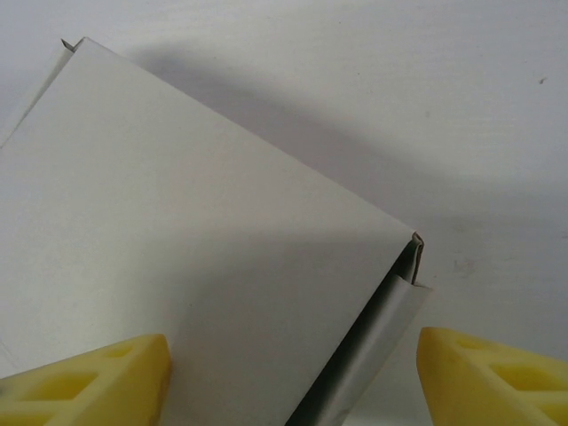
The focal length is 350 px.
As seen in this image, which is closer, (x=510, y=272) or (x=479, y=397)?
(x=479, y=397)

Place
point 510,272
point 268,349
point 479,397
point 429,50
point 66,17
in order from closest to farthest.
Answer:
point 479,397 → point 268,349 → point 510,272 → point 429,50 → point 66,17

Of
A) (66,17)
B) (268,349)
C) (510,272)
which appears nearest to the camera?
(268,349)

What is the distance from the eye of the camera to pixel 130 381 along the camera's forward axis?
74 mm

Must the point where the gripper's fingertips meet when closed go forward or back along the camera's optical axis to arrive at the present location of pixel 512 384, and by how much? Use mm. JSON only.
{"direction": "back", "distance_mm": 21}

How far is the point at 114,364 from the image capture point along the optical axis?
7.4cm

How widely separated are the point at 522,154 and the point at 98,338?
14.3 cm

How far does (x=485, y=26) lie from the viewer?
12.7 cm

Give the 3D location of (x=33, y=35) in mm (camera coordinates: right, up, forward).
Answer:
(-147, 103, 199)

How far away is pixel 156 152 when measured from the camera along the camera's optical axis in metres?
0.099

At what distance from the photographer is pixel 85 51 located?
0.351 ft

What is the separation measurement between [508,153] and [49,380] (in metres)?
0.143

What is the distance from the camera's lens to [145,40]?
0.570 feet

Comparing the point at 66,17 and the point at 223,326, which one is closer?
the point at 223,326

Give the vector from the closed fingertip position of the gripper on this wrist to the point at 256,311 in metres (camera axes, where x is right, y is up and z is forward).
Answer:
(-0.008, 0.011, -0.006)

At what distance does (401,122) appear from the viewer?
0.129 m

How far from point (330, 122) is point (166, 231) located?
7.7cm

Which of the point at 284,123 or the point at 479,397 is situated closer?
the point at 479,397

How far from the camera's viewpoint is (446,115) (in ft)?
0.409

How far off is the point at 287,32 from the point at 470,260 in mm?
118

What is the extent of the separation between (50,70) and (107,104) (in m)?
0.024

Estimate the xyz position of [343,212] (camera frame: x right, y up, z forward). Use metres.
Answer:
(0.015, 0.000, 0.088)

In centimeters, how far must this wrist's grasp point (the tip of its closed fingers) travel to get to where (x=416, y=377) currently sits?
4.9

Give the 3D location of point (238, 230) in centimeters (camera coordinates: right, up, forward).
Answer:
(-1.3, -0.5, 9.2)

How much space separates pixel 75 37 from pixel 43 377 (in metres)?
0.188

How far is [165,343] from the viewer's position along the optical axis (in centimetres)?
9.3

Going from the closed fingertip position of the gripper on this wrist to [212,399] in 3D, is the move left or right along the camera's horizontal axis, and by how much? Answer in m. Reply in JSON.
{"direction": "left", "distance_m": 0.019}
